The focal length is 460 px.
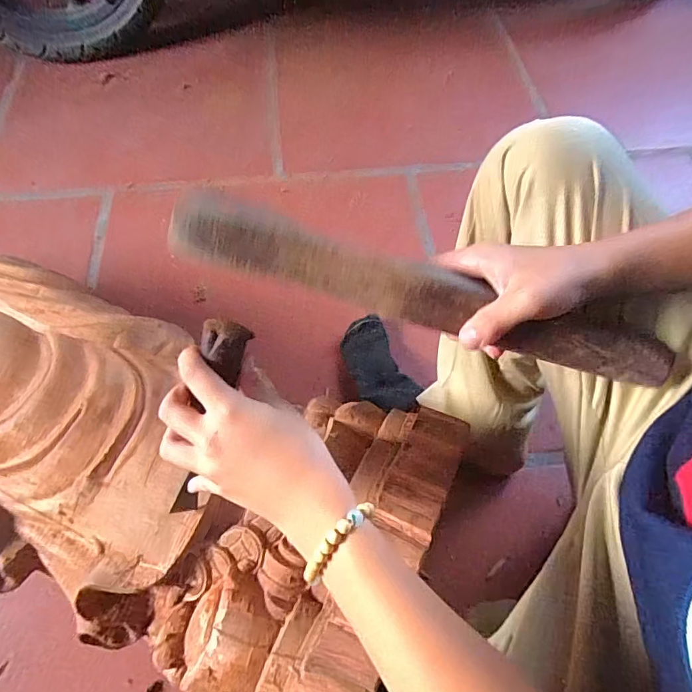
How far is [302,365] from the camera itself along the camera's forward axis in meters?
0.600

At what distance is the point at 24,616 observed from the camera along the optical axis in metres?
0.471

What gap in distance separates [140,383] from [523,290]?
328 millimetres

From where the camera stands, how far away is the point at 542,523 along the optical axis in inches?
21.44

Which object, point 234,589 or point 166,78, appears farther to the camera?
point 166,78

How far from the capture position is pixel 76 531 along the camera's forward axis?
0.359 m

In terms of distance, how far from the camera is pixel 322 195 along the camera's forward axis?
0.775 metres

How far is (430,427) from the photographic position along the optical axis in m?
0.354

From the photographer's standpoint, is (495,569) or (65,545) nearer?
(65,545)

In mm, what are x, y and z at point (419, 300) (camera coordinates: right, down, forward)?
(44, -27, 278)

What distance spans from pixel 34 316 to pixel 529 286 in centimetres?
46.1

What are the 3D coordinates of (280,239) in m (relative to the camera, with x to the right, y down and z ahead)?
(-0.037, -0.060, 0.256)

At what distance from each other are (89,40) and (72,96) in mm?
124

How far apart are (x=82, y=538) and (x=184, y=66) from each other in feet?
3.000

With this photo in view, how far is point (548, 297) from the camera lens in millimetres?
267

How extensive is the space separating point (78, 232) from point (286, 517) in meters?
0.693

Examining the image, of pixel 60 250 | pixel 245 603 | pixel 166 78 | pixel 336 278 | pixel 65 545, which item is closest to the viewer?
pixel 336 278

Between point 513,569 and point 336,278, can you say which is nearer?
point 336,278

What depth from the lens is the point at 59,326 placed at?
1.478ft

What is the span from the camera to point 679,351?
33.2 centimetres

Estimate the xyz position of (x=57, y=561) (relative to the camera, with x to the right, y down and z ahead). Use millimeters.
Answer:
(-225, 168, 355)

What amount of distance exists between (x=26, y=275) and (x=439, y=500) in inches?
19.31

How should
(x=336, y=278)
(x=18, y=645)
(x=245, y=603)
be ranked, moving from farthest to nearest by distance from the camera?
(x=18, y=645)
(x=245, y=603)
(x=336, y=278)
